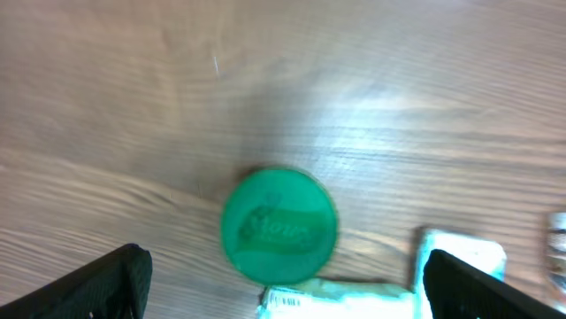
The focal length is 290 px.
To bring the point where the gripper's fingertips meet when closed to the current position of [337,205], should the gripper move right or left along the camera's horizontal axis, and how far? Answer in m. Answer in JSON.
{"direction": "right", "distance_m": 0.045}

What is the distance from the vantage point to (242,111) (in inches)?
9.30

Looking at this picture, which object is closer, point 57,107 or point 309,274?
point 309,274

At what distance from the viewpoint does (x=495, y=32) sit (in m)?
0.237

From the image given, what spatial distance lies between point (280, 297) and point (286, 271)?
3.14 inches

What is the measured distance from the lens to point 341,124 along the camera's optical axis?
0.777ft

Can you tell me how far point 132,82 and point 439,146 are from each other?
0.854 feet

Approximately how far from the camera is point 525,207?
0.783 ft

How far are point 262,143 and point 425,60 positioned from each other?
0.152m

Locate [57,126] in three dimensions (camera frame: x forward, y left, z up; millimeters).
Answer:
(235, 187, 28)

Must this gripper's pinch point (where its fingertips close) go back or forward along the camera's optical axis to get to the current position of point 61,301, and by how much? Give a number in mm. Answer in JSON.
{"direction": "back", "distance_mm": 33}

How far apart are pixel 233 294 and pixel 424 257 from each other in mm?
161

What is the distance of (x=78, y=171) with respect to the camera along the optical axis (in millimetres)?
236

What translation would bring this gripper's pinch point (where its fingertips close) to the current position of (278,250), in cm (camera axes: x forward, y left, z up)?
(5.8, 0.2, -1.4)

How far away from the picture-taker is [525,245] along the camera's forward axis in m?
0.239

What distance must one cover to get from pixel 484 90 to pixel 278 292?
0.769 feet

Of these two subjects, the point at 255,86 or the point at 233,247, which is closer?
the point at 233,247

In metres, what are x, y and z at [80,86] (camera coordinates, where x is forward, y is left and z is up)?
(0.235, 0.168, 0.061)

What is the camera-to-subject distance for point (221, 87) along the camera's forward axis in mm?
236

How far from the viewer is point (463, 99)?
0.237m

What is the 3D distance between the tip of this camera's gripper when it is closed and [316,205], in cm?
6.1

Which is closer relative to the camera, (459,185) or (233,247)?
(233,247)

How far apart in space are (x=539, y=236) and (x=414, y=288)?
114mm

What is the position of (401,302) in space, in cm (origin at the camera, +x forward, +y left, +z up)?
(23.2, -9.6, -11.5)

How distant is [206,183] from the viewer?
0.237 meters
